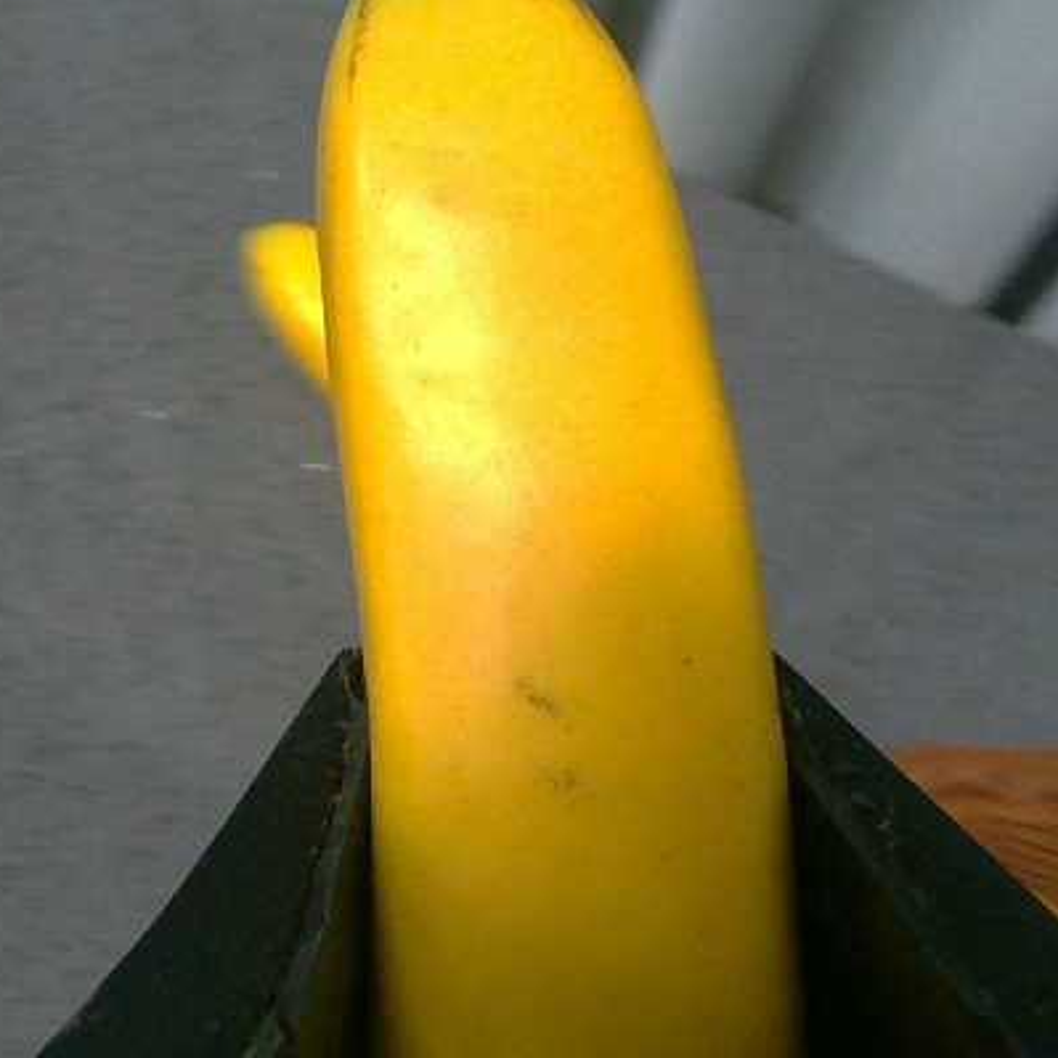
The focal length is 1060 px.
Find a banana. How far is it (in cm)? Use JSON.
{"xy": [534, 526], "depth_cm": 7.3}
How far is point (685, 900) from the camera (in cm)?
6.9
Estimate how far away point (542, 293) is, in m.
0.08
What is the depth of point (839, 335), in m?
0.36
